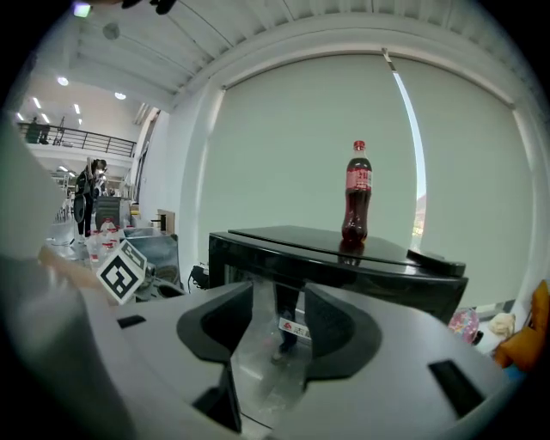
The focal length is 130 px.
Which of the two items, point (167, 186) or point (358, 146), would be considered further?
point (167, 186)

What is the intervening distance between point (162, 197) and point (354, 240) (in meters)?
1.91

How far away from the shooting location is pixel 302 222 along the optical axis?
2.608ft

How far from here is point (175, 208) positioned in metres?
1.08

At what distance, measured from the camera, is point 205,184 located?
3.865 feet

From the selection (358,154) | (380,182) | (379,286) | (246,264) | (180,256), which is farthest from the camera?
(180,256)

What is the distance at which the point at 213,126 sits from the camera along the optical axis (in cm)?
115.3

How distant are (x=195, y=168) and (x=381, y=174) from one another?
152.1 cm

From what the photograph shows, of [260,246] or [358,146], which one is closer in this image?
[260,246]

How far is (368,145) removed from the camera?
60.4 centimetres

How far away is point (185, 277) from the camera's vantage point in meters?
1.11

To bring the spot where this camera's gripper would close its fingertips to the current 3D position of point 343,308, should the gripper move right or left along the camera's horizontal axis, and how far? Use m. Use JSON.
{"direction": "right", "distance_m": 0.040}

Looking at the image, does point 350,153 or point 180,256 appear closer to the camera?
point 350,153

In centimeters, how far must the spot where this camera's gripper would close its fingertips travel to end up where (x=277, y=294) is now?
5.0

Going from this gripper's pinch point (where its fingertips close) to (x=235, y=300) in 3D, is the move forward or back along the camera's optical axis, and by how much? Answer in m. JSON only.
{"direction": "back", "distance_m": 0.035}

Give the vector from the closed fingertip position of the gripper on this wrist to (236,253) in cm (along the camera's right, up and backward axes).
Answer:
(-4.7, 1.1, -5.3)

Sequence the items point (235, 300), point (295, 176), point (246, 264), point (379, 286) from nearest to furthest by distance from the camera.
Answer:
point (235, 300)
point (379, 286)
point (246, 264)
point (295, 176)

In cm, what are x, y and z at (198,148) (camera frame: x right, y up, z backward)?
(-81.8, 74.2, -108.4)

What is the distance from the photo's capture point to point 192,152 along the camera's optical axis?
3.444ft

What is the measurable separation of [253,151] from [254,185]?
0.28 meters

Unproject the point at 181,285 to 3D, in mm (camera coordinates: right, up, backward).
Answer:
(-1019, -675, -1088)

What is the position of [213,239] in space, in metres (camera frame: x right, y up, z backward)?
(-0.097, -0.026, -0.178)

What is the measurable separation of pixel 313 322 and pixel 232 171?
1148 millimetres

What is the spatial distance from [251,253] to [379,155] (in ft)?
2.79

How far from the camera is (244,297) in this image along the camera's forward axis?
0.08 m

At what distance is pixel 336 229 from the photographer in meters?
0.72

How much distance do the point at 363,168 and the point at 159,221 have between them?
1658 mm
